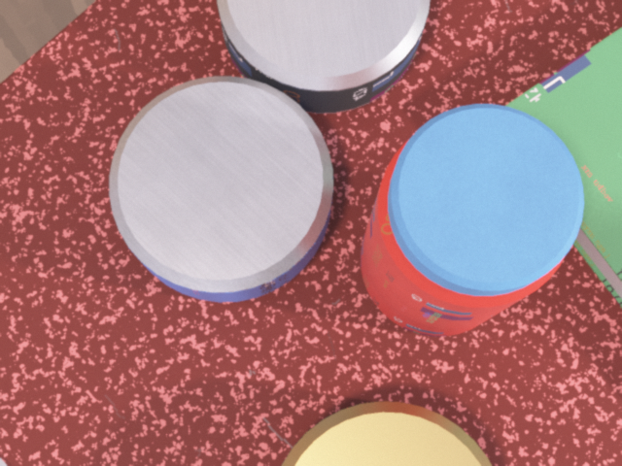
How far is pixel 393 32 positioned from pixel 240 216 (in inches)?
3.68

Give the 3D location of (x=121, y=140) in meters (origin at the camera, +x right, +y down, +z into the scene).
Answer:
(-0.072, -0.035, 0.358)

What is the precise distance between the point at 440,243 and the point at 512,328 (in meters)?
0.122

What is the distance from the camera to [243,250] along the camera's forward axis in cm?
34.7

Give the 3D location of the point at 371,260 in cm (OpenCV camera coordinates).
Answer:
(2.1, 1.0, 33.1)

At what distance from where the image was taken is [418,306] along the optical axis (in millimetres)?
313

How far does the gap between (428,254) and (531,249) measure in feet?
0.097

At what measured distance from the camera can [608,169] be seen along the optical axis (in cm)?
37.2

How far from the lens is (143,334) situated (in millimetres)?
375

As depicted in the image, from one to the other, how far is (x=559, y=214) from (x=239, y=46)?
15.4cm

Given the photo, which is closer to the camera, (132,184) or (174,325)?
(132,184)

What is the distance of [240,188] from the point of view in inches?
13.86

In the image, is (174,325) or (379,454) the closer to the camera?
(379,454)

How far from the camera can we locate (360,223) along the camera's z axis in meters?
0.386

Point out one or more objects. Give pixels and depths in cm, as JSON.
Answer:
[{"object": "can", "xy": [223, 188], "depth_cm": 35.2}]

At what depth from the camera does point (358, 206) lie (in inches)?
15.24

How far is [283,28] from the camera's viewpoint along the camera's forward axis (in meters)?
0.366
